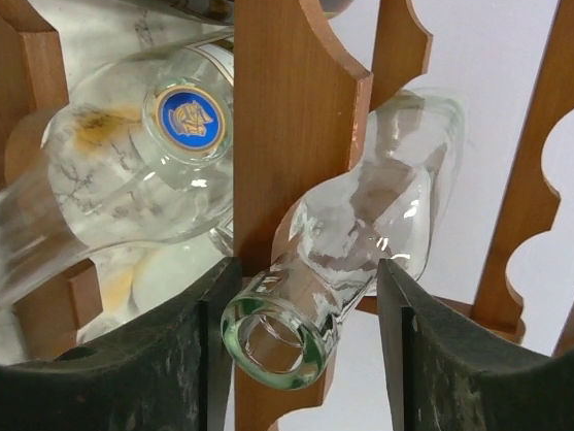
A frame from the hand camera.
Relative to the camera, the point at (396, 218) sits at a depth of 15.7 centimeters.
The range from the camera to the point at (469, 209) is 44.4 centimeters.
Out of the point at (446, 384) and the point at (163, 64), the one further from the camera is the point at (163, 64).
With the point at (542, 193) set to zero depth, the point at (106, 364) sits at -23.2 centimeters.
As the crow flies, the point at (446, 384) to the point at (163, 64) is 17.6 centimeters.
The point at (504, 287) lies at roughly 34.0 centimeters from the camera.
